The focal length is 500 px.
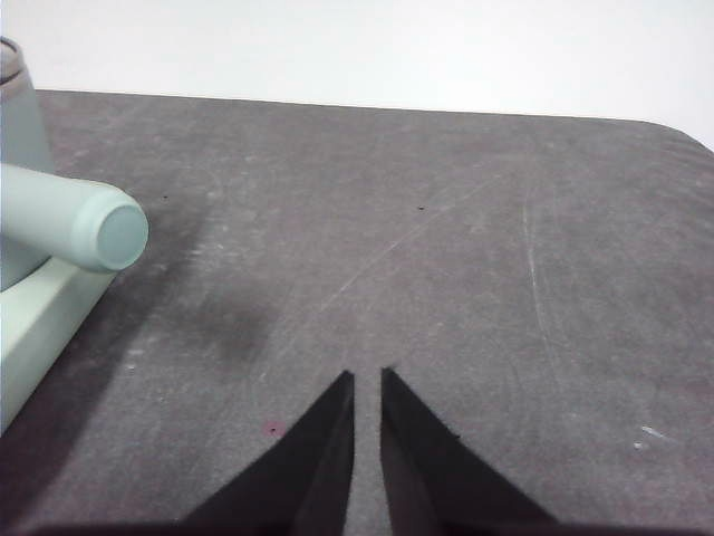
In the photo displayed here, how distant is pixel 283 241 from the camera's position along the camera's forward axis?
1.289 feet

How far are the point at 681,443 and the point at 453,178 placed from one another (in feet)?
1.049

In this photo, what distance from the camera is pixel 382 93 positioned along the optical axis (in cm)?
67.8

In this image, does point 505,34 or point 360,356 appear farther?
point 505,34

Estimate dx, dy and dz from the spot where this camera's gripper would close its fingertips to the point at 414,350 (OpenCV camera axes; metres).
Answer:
(0.028, 0.021, 0.178)

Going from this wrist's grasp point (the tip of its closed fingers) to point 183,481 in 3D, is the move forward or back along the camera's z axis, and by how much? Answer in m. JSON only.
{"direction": "forward", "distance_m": 0.100}

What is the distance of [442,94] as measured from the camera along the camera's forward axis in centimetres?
67.9

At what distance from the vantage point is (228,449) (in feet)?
0.780

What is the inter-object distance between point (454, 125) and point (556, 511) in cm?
51.9

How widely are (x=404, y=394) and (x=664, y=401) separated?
0.787 ft

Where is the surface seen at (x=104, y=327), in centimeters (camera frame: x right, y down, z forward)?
(-15.5, 3.6, 30.1)

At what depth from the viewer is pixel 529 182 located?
0.515 m

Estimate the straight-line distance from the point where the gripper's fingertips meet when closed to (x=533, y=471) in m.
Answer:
0.155

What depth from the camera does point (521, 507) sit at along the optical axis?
0.225 feet

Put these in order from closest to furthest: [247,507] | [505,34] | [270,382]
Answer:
[247,507]
[270,382]
[505,34]

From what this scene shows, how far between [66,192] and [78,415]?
0.124m

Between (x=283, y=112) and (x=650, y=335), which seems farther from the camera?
(x=283, y=112)

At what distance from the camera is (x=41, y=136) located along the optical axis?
0.254m

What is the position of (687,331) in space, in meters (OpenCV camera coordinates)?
(0.212, 0.043, 0.332)

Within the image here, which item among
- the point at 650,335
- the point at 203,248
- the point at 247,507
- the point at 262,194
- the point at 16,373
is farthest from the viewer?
the point at 262,194

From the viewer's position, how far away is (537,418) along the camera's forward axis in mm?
265

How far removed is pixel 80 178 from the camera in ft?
1.506

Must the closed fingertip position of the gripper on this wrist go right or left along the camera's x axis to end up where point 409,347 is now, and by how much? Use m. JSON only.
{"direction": "right", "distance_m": 0.026}

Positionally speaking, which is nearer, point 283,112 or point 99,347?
point 99,347

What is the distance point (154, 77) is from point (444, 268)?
51.2 centimetres

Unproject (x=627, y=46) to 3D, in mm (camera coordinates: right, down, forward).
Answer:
(334, -281, 645)

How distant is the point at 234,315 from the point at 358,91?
45.3 centimetres
